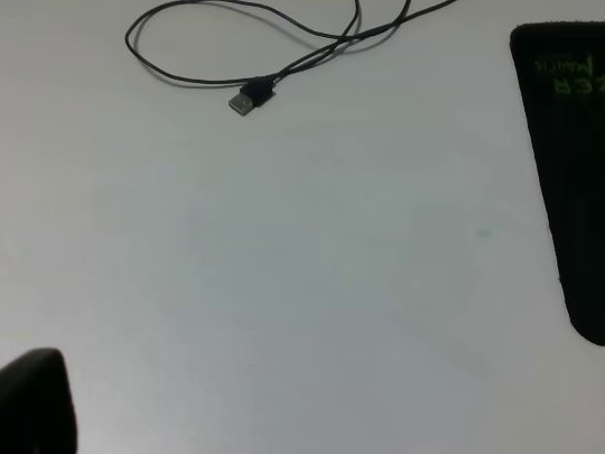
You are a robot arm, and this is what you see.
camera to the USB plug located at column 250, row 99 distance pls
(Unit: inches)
18.0 in.
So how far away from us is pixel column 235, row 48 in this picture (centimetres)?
48.6 cm.
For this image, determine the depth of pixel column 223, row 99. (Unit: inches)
18.2 in.
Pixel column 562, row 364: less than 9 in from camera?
No.
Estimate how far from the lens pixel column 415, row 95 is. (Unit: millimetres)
462 mm.
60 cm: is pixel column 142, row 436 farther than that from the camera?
No.
